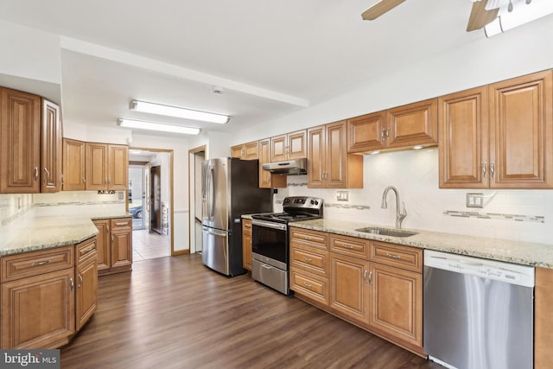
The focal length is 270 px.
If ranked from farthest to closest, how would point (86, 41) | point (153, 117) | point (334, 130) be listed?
point (153, 117), point (334, 130), point (86, 41)

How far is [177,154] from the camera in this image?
5602mm

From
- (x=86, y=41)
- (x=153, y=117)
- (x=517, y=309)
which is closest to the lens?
(x=517, y=309)

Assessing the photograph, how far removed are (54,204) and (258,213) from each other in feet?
10.7

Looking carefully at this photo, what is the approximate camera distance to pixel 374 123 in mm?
2812

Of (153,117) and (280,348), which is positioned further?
(153,117)

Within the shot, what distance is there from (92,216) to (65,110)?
5.42ft

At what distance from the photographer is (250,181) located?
4.34 m

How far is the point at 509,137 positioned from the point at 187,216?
17.2ft

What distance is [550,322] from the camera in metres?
1.57

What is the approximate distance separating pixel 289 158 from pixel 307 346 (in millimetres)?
2372

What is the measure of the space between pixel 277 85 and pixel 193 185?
344 centimetres

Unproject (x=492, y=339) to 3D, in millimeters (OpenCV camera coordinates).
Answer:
(1431, 1027, 1770)

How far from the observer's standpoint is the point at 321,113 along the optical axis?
345 cm

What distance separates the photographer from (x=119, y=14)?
1720mm

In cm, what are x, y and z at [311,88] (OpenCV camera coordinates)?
(40, -110, 306)

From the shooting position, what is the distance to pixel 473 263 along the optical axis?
184cm

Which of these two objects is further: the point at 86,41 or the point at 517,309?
the point at 86,41

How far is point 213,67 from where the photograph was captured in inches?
99.0

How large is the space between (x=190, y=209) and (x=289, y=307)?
3392 millimetres

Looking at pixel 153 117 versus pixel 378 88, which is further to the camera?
pixel 153 117

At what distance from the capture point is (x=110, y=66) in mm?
2266

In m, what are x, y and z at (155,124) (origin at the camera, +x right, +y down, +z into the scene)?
(-1.92, -0.94, 4.22)
